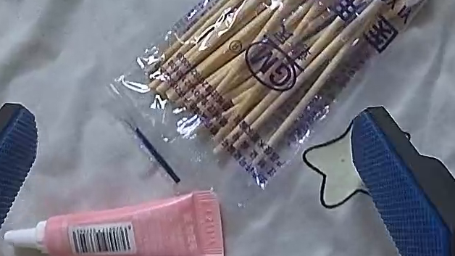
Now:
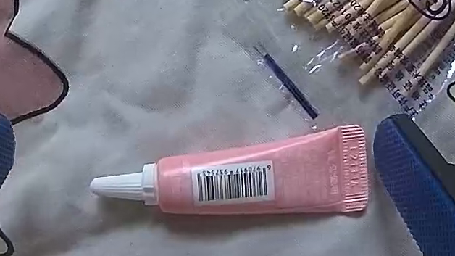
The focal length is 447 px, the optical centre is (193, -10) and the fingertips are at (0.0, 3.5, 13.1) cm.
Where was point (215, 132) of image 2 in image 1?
[96, 194]
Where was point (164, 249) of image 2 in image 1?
out of view
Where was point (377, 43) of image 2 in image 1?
[227, 117]
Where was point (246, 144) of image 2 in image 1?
[119, 205]
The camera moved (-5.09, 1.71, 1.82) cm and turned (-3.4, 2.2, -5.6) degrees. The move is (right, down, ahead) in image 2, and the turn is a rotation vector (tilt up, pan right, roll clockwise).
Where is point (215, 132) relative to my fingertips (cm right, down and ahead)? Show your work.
Match in image 1: (96, 194)
Lens distortion: too large to triangulate
Depth ≈ 12.4 cm
Right of the camera ≈ 0.6 cm
Down from the camera ≈ 4.1 cm
Offset = (right, down, depth) - fingertips = (0.6, 4.1, 12.4) - (0.0, 3.5, 13.1) = (0.6, 0.6, -0.7) cm
Between the fingers? yes
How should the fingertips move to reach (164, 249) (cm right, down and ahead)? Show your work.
Match in image 1: out of view, so can't triangulate
Depth ≈ 11.1 cm
Right of the camera ≈ -0.8 cm
Down from the camera ≈ 7.3 cm
Offset = (right, down, depth) - fingertips = (-0.8, 7.3, 11.1) - (0.0, 3.5, 13.1) = (-0.8, 3.8, -2.0) cm
Between the fingers? no
